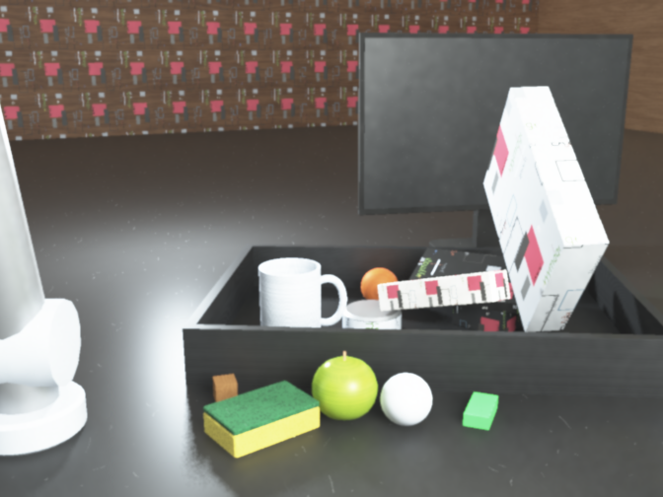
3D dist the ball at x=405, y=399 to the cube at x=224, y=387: 0.22 meters
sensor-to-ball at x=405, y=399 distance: 0.79 meters
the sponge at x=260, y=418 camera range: 0.77 meters
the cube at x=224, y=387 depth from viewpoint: 0.86 meters
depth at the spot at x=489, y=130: 1.43 meters
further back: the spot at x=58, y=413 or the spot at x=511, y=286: the spot at x=511, y=286
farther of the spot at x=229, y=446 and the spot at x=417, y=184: the spot at x=417, y=184
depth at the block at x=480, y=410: 0.81 meters
